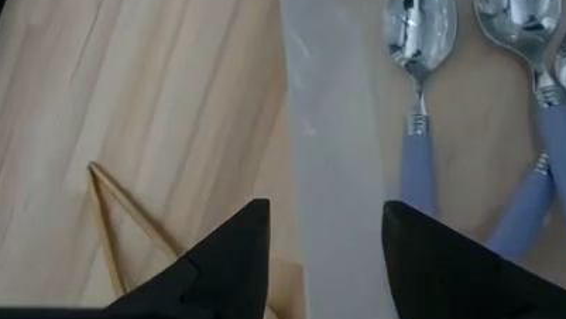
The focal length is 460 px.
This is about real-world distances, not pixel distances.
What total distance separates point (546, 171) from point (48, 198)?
280 millimetres

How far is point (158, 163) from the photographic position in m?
0.265

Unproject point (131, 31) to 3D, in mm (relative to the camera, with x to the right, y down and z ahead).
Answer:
(-97, -82, 292)

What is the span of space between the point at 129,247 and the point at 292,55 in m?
0.142

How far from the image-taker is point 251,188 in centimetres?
23.8

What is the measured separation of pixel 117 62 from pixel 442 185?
21.1 cm

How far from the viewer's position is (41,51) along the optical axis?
323mm

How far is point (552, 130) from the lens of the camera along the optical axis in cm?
16.8

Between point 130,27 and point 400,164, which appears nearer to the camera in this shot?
point 400,164

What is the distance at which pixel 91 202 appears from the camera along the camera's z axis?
0.921 ft

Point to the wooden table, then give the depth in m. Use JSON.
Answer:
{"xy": [120, 44], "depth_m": 0.294}

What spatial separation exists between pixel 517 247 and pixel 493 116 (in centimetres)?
5.6

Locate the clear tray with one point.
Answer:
[323,171]

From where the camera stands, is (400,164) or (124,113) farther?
(124,113)

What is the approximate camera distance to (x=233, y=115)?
9.85 inches

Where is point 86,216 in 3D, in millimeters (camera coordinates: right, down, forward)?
(-119, 35, 280)

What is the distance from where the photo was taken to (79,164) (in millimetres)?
290

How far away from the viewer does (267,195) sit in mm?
234

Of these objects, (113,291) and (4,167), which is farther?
(4,167)
